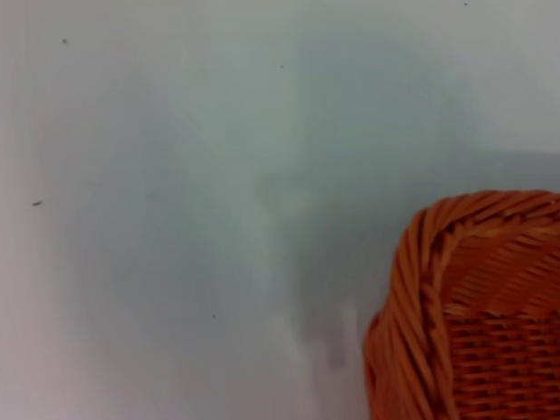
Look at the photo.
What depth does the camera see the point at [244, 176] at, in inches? 10.3 inches
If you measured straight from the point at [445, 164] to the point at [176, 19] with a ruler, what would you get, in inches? 6.3 inches
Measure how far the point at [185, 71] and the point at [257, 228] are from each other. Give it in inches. 3.3 inches
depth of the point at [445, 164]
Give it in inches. 11.9 inches
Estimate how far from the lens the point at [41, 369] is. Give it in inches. 8.5 inches
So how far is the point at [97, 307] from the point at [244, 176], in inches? 3.5 inches
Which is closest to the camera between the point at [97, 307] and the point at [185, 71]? The point at [97, 307]
